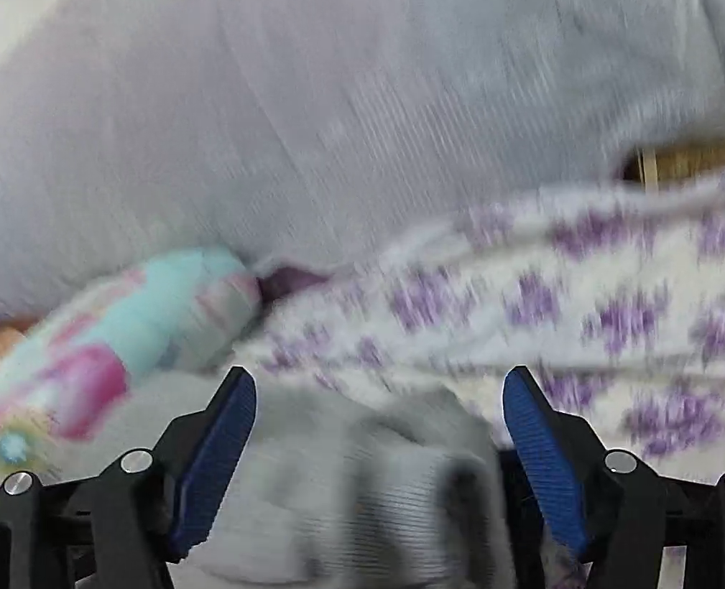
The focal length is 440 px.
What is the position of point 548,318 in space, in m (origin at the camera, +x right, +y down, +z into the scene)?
(0.141, 0.020, 0.316)

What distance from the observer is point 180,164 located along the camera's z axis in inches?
21.96

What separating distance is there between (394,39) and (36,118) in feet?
2.116

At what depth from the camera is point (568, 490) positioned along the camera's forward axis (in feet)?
0.238

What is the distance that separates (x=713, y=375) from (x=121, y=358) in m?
0.519

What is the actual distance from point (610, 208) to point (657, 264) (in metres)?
0.065

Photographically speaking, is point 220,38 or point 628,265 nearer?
point 628,265

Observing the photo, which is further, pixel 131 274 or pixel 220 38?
pixel 131 274

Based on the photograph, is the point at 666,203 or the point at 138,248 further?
the point at 138,248

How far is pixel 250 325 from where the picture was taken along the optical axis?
1.862 feet

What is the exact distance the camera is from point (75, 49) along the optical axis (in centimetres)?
50.2

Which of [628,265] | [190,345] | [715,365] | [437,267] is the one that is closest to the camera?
[715,365]

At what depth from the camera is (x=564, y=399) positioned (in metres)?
0.288

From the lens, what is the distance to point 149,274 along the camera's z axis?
0.560 meters

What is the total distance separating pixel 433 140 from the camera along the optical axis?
413 mm

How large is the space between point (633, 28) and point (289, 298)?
0.509 m

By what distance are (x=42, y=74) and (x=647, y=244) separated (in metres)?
0.872

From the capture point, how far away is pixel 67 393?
36.0cm

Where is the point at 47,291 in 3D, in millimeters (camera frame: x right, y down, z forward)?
(-693, 9, 797)

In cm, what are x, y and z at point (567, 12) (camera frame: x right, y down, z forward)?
(17.3, -23.7, 29.0)

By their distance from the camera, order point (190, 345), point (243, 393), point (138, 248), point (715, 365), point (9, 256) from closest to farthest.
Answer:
point (243, 393) < point (715, 365) < point (190, 345) < point (138, 248) < point (9, 256)

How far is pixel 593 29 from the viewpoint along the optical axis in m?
0.287

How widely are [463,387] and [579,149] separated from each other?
0.232 metres
